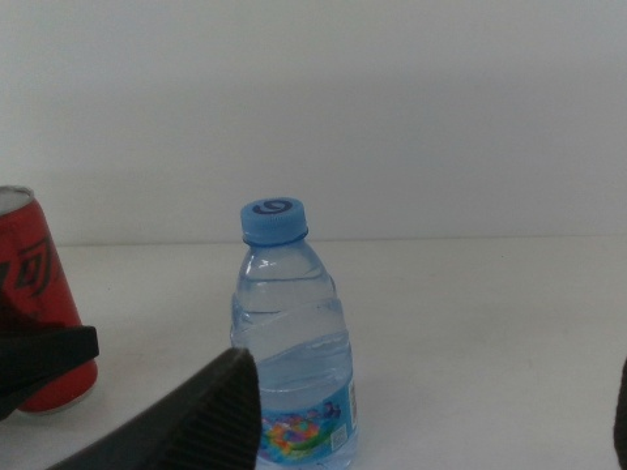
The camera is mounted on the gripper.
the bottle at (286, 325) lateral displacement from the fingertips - left: 6.9 centimetres
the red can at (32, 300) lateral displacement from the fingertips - left: 24.7 centimetres
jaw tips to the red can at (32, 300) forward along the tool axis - 23.8 centimetres
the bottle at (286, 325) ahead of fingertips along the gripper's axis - 17.0 centimetres
